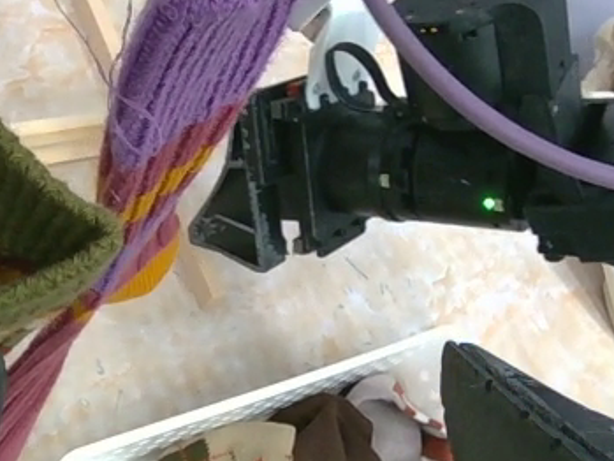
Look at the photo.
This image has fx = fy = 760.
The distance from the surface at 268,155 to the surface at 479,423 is 30 cm.
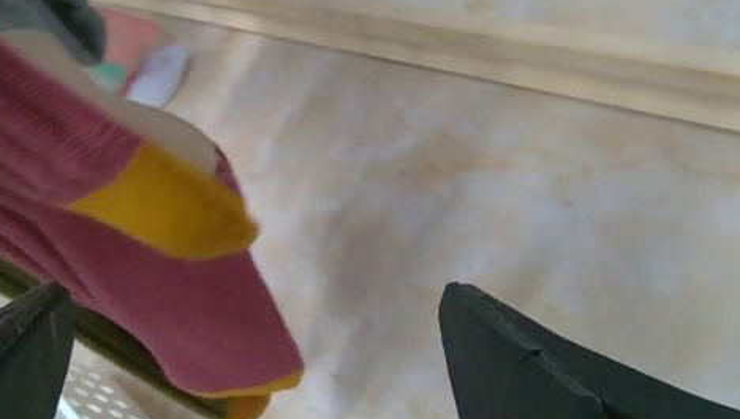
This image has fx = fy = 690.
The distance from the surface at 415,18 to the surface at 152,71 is 21 cm.
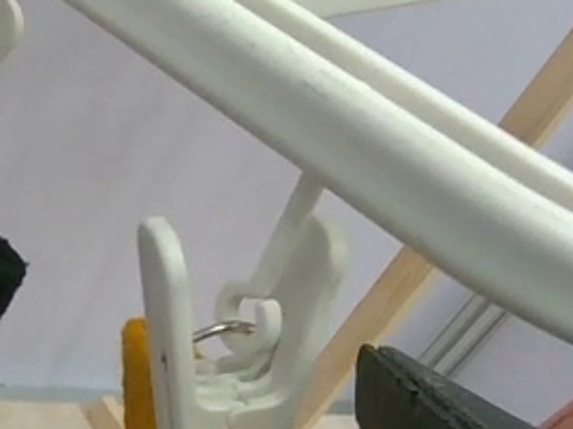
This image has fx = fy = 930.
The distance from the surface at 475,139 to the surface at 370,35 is 59 cm.
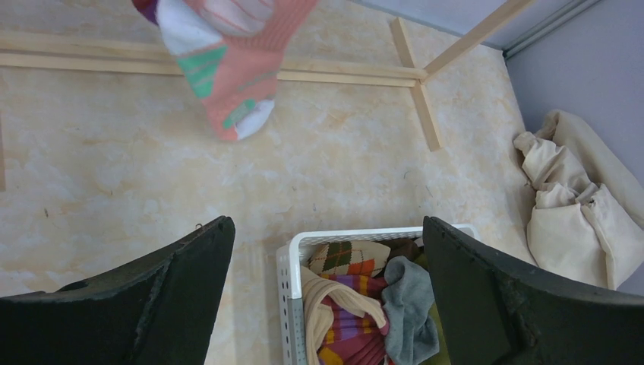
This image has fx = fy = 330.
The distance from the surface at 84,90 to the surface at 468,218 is 60 cm.
